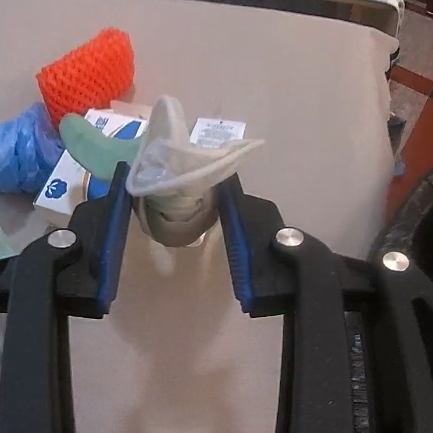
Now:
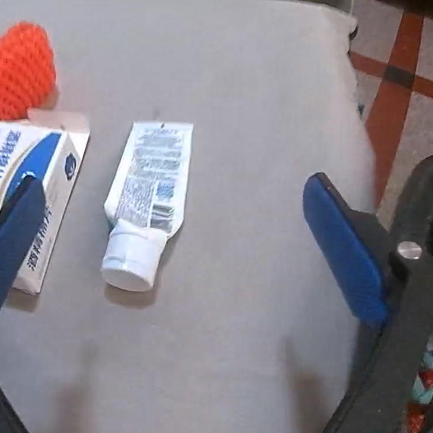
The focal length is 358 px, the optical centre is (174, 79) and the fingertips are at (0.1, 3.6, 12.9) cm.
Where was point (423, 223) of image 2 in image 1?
[410, 229]
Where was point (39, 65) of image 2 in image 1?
[122, 65]
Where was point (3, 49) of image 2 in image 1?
[95, 50]
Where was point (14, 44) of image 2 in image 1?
[104, 46]
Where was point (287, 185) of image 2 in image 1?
[319, 179]
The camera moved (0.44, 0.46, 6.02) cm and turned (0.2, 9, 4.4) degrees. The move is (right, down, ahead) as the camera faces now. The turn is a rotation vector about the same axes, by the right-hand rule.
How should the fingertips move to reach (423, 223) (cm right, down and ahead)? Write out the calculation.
Match in image 1: (410, 229)
Lens distortion: too large to triangulate
Depth ≈ 14.0 cm
Right of the camera ≈ 12.8 cm
Down from the camera ≈ 7.4 cm
Offset = (right, down, depth) - fingertips = (12.8, 7.4, 14.0) - (0.1, 3.6, 12.9) = (12.7, 3.8, 1.1) cm
Is that point where the fingertips would close? no
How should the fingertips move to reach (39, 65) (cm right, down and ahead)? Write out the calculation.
Match in image 1: (122, 65)
Lens distortion: too large to triangulate
Depth ≈ 27.3 cm
Right of the camera ≈ -10.8 cm
Down from the camera ≈ -1.1 cm
Offset = (right, down, depth) - fingertips = (-10.8, -1.1, 27.3) - (0.1, 3.6, 12.9) = (-10.9, -4.7, 14.4) cm
Is that point where the fingertips would close? no
